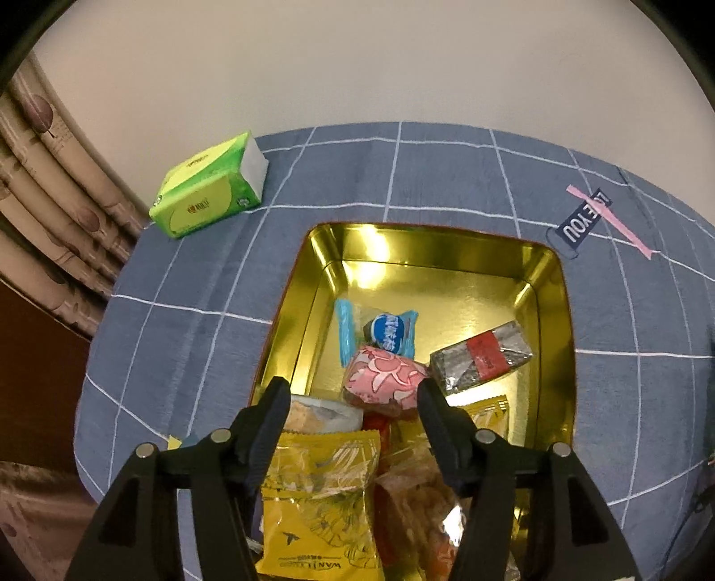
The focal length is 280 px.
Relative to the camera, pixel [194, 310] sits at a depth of 235 mm.
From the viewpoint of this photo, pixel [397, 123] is 310 mm away.
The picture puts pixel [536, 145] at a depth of 256 mm.
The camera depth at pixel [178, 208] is 251 mm.
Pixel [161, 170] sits 460 mm from the camera.
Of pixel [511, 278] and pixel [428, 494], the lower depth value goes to pixel [428, 494].
